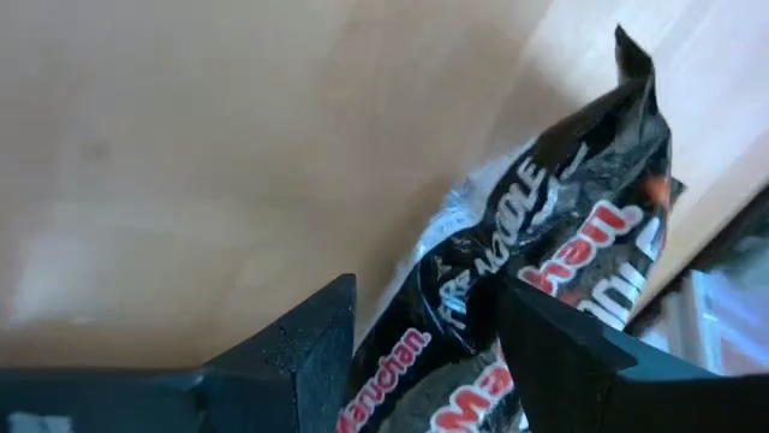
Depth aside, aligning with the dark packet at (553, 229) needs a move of 0.03 metres to the right and 0.02 metres up.
